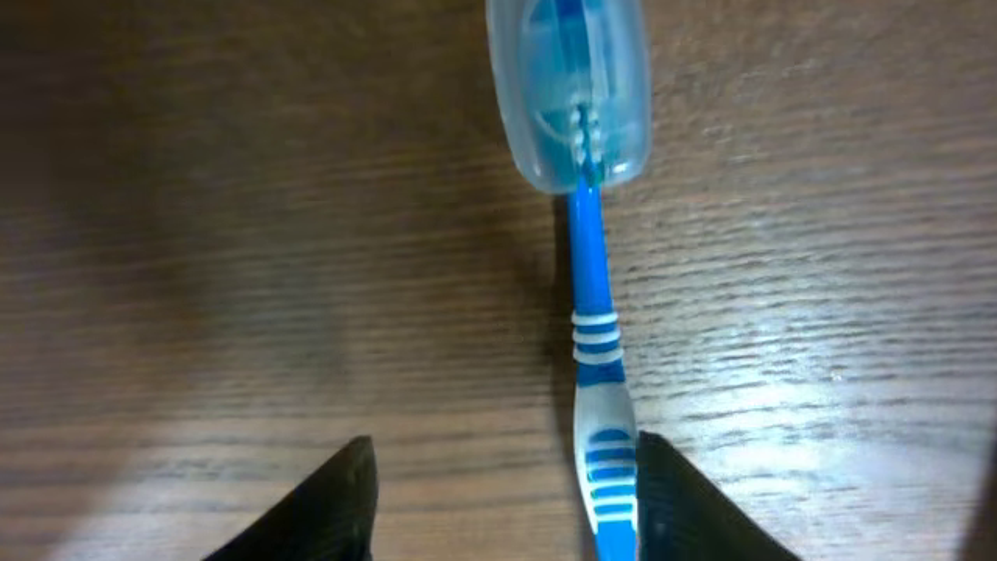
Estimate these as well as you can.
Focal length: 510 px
In end-effector terms, how much left/right and up/down until the tool tip points at the handle at (589, 312)? Use centimetres. right by 1.9 / up by 2.3
how far ahead along the gripper direction is the handle at (589, 312)
Use centimetres. 1.7
